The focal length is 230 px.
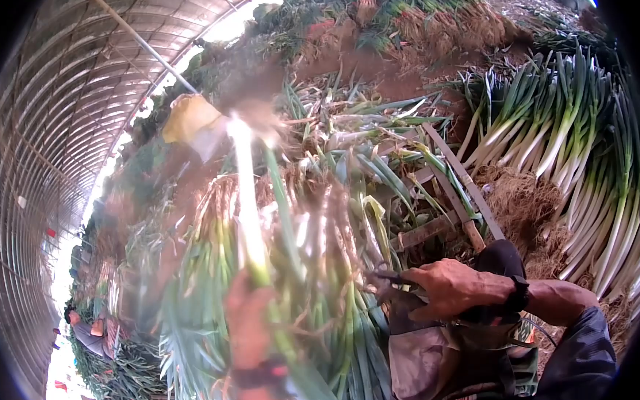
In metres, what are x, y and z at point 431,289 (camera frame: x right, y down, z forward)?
(0.163, 0.128, 0.280)

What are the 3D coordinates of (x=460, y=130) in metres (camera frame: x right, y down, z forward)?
(0.667, -0.334, 0.885)

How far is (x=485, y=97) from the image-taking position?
0.809 metres

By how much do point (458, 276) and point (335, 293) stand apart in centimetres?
31.5

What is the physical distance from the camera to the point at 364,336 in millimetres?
443

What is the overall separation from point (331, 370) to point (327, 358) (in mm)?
31

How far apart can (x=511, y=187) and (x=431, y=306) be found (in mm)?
569

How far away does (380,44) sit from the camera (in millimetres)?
1357

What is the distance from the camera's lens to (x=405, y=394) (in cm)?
30.0

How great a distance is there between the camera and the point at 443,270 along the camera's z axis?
287 mm

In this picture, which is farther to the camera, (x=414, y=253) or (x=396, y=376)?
(x=414, y=253)

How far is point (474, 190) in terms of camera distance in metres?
0.532

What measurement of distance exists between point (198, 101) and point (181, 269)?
155.6 cm

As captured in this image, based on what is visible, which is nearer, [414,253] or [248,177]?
[248,177]

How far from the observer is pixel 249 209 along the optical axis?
36.6cm

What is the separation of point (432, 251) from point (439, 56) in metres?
1.246

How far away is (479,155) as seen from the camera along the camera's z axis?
2.393ft

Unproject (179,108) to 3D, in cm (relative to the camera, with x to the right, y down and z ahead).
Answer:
(-113.4, -75.0, 145.7)

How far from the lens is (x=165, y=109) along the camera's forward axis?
5.183 m

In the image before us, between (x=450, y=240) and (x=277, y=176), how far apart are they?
64.9cm
